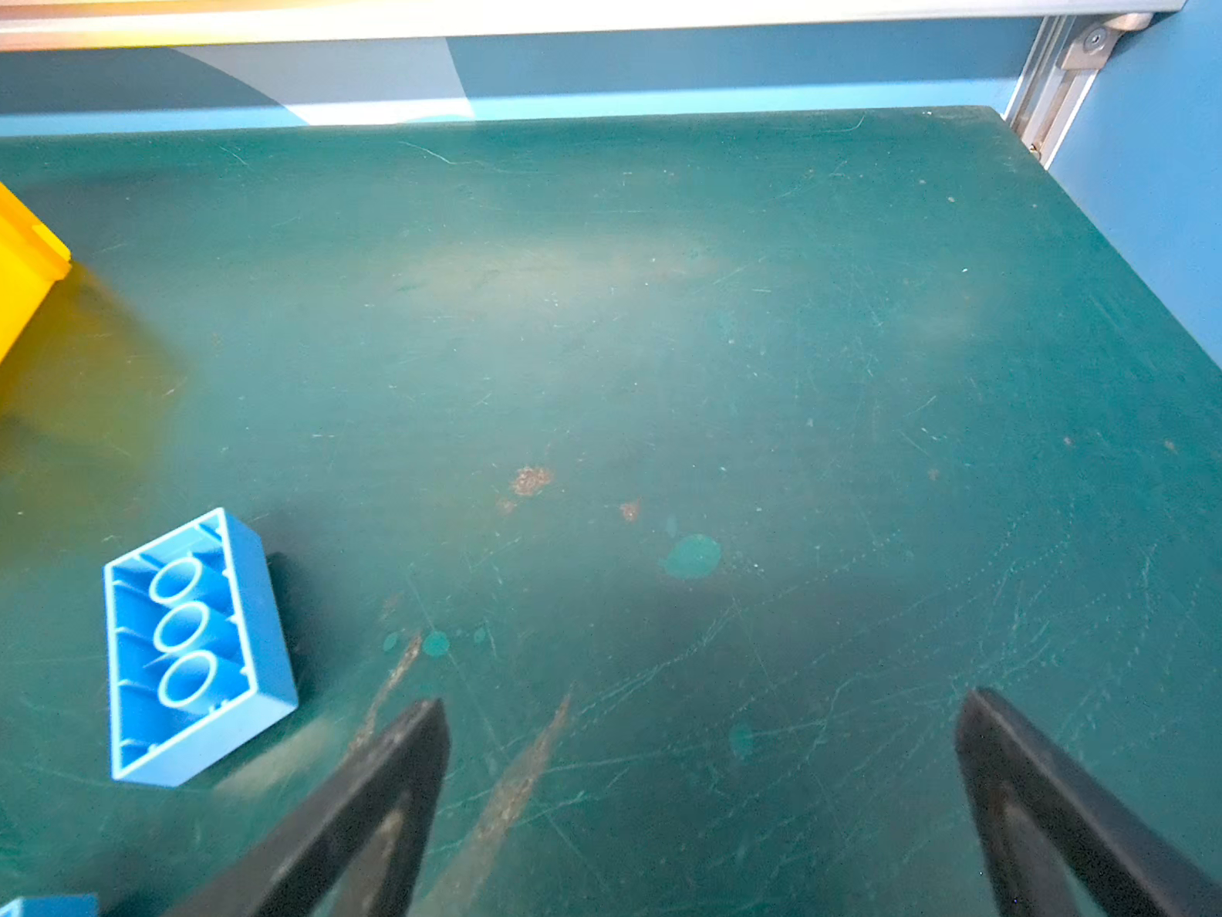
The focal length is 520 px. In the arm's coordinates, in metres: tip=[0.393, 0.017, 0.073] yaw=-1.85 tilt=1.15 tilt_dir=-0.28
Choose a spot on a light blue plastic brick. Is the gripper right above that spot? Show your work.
Light blue plastic brick: at (199, 661)
Spot straight below the gripper: (676, 780)
Gap right in the image ≈ -0.130 m
Gap up in the image ≈ 0.024 m
Image right, in the arm's axes = (cos(yaw), sin(yaw)) = (cos(-1.85), sin(-1.85)) = (-0.276, -0.961)
Image up, in the arm's axes = (-sin(yaw), cos(yaw)) = (0.961, -0.276)
Move = gap right · image right + gap up · image up = -0.130 · (-0.276, -0.961) + 0.024 · (0.961, -0.276) = (0.059, 0.118) m
Goal = tip + move = (0.393, 0.017) + (0.059, 0.118) = (0.452, 0.135) m
Distance to move = √(0.059² + 0.118²) = 0.132 m
Lined up (within 0.02 m)? 0.132 ≥ 0.02, so no
